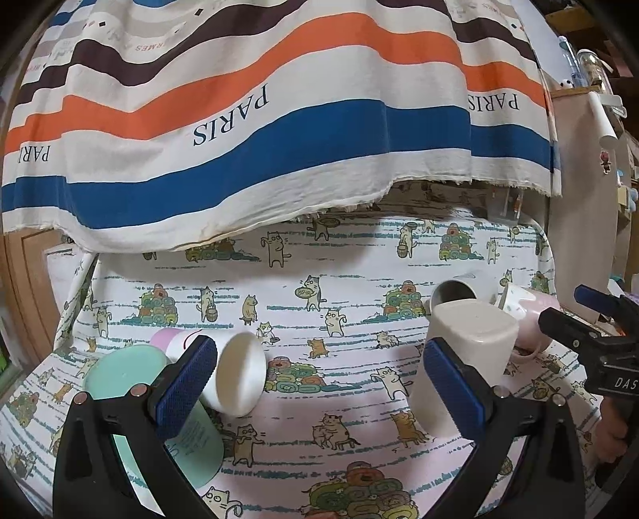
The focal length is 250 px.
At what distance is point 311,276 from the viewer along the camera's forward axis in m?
0.35

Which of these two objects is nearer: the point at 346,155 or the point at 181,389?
the point at 181,389

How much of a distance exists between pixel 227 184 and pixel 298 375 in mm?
220

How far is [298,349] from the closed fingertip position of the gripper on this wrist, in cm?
18.1

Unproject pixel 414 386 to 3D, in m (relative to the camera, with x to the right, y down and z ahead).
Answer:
(0.089, 0.110, 0.194)

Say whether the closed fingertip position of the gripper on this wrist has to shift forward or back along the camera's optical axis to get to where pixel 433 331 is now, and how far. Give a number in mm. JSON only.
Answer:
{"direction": "forward", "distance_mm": 34}

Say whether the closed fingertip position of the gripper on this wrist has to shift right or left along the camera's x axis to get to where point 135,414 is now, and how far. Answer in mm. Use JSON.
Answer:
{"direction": "left", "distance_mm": 57}

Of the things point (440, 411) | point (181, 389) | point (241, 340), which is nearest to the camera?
point (181, 389)

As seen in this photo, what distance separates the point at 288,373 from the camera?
0.25 meters

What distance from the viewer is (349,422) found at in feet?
0.60

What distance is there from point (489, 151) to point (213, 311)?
1.840ft

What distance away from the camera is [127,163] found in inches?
9.34

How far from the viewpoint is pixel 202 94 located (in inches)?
9.81

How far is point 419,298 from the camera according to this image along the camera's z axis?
15.03 inches

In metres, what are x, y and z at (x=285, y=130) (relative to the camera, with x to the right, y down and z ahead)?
(-0.032, -0.134, 0.215)

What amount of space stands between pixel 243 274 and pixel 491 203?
19.05 inches

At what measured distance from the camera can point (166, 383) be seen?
2.71 inches

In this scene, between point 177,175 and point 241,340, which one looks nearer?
point 241,340

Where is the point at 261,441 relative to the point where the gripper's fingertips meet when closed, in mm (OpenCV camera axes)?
(-46, 109, 30)

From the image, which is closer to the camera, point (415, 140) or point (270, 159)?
point (270, 159)

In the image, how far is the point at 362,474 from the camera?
130mm

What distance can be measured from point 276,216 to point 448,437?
266mm

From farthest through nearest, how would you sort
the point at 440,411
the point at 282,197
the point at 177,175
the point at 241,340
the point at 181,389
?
1. the point at 177,175
2. the point at 282,197
3. the point at 241,340
4. the point at 440,411
5. the point at 181,389

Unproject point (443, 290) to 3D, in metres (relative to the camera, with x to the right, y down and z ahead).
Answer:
(0.190, 0.037, 0.337)

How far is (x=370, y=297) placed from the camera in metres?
0.37

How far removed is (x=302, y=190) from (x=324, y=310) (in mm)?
190

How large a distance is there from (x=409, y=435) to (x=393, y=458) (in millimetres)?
28
